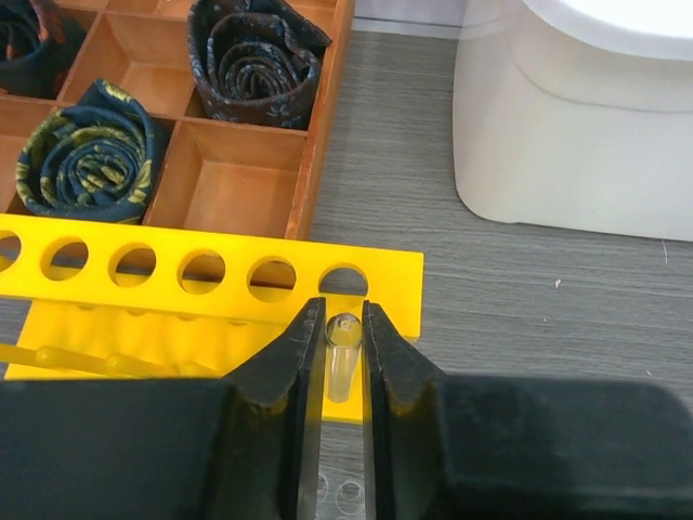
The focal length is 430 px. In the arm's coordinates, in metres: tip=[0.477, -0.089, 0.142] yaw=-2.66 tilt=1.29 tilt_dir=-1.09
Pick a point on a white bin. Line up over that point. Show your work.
White bin: pixel (574, 108)
Where the gripper would land: (338, 367)
Offset right in the picture ≈ 0.097 m
Offset up in the picture ≈ 0.086 m
Picture right, in the arm's axes = (cos(yaw), sin(yaw)) = (cos(-2.66), sin(-2.66)) = (-0.886, -0.463)
Picture up, in the arm's axes = (-sin(yaw), cos(yaw)) = (0.463, -0.886)
Move = offset right * picture right + offset up * picture up = 0.097 * (-0.886, -0.463) + 0.086 * (0.463, -0.886) = (-0.046, -0.121) m
New position = tip + move = (0.477, -0.089) + (-0.046, -0.121) = (0.431, -0.210) m
Length of the move = sqrt((-0.046)^2 + (-0.121)^2) = 0.129 m
Lined up to begin with (within 0.02 m)? 0.129 >= 0.02, so no
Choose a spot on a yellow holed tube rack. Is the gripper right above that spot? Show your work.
Yellow holed tube rack: pixel (100, 322)
Where the gripper would land: (338, 367)
Offset right in the picture ≈ -0.146 m
Offset up in the picture ≈ 0.023 m
Picture right, in the arm's axes = (cos(yaw), sin(yaw)) = (cos(-2.66), sin(-2.66)) = (-0.886, -0.463)
Picture up, in the arm's axes = (-sin(yaw), cos(yaw)) = (0.463, -0.886)
Move = offset right * picture right + offset up * picture up = -0.146 * (-0.886, -0.463) + 0.023 * (0.463, -0.886) = (0.140, 0.047) m
New position = tip + move = (0.477, -0.089) + (0.140, 0.047) = (0.617, -0.042) m
Length of the move = sqrt(0.140^2 + 0.047^2) = 0.148 m
Lined up (within 0.02 m)? 0.148 >= 0.02, so no
